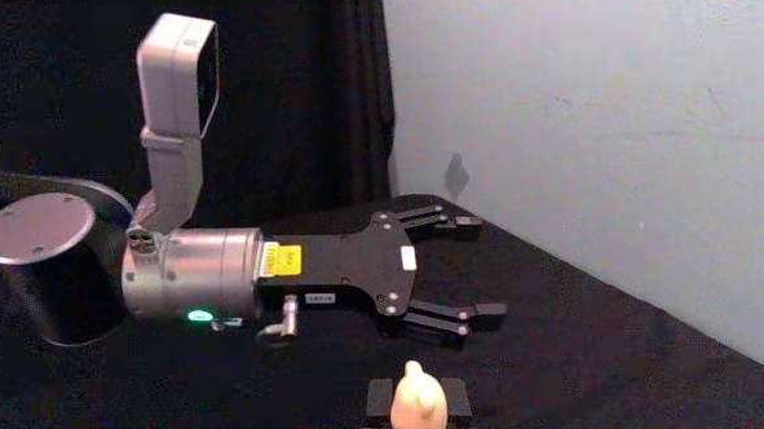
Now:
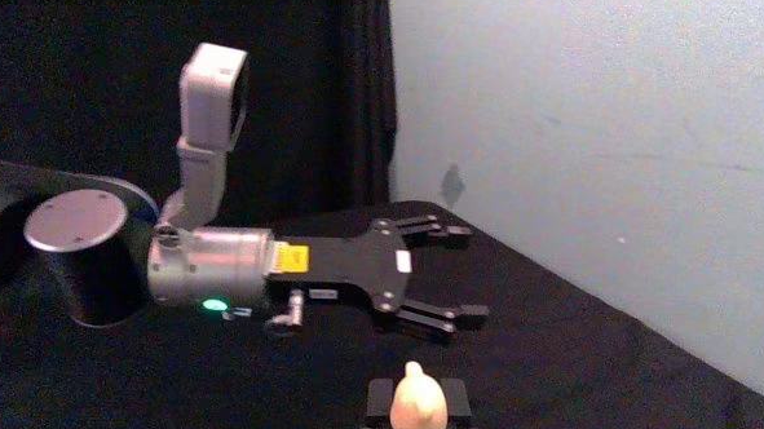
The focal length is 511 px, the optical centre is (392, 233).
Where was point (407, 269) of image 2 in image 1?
[413, 266]
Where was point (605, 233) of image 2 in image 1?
[623, 217]
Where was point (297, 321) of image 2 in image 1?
[292, 330]
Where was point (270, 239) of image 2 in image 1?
[259, 240]
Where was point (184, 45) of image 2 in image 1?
hidden
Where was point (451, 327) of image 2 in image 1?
[465, 329]
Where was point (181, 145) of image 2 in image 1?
[146, 134]
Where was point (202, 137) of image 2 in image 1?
[169, 124]
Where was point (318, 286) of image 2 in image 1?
[314, 290]
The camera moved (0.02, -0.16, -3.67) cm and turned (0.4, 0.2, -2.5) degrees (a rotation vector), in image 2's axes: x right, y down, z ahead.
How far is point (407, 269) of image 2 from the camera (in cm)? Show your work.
Same point in image 1: (413, 266)
Lens distortion: small
Without the rotation = (413, 266) rotated by (-0.4, -0.2, 2.5) degrees = (410, 270)
Disparity in x = 410 - 407 = 3 px, too small to triangulate
Estimated depth ~ 35.0 cm
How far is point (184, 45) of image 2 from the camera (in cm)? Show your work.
Same point in image 1: hidden, so can't triangulate
Estimated depth ~ 81.0 cm
